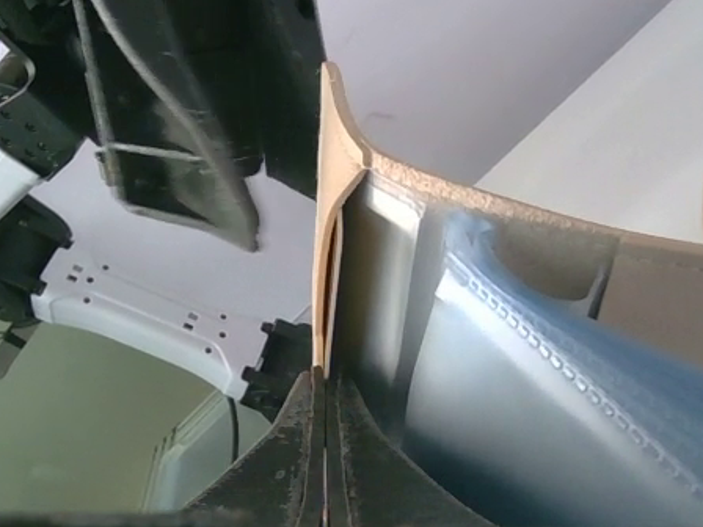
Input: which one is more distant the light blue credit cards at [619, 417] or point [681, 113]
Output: point [681, 113]
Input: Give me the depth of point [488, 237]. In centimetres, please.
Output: 10.3 cm
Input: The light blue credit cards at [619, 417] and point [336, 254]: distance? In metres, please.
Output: 0.060 m
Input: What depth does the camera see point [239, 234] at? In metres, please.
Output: 0.207 m
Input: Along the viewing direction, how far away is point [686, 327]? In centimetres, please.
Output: 9.6 cm
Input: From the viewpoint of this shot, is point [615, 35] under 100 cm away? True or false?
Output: true
